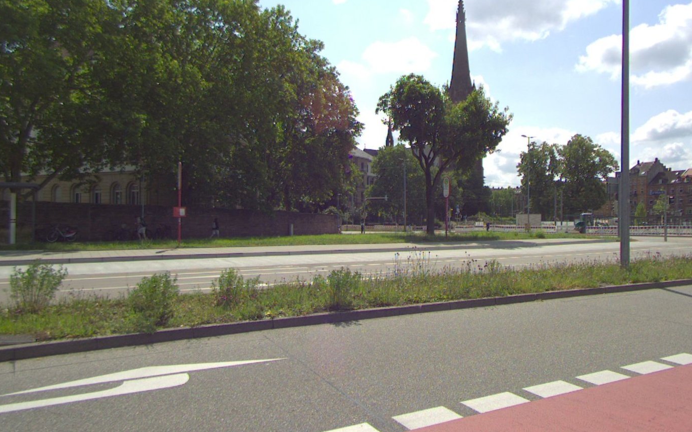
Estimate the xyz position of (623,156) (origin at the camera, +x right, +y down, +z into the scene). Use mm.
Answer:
(6756, -1412, 12069)

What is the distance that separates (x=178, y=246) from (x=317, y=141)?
26.5 meters

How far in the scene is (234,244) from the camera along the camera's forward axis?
22.0m

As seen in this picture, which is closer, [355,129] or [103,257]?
[103,257]

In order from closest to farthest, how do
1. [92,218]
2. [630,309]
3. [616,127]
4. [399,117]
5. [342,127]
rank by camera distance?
[630,309] < [616,127] < [92,218] < [399,117] < [342,127]

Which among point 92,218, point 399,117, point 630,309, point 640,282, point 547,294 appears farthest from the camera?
point 399,117

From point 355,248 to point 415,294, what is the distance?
1440 cm

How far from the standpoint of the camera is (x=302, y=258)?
1807 cm

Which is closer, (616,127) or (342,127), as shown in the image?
(616,127)

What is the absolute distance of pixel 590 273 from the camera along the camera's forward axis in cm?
1079

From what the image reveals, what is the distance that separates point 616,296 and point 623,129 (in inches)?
197

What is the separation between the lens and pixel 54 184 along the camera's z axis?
54.5 metres

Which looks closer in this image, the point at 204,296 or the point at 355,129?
the point at 204,296

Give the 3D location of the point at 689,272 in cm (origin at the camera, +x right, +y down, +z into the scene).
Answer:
(807, 128, 1164)

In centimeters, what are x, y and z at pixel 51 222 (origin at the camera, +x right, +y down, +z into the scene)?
(-1708, 36, 2893)

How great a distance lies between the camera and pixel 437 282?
28.8 ft

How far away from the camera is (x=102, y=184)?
168 ft

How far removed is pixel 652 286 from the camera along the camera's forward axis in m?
10.3

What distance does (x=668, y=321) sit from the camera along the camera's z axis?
23.1ft

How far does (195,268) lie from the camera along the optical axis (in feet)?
47.3

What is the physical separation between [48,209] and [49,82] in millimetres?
9218

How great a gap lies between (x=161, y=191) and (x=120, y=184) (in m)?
3.95

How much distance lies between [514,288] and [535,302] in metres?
0.62
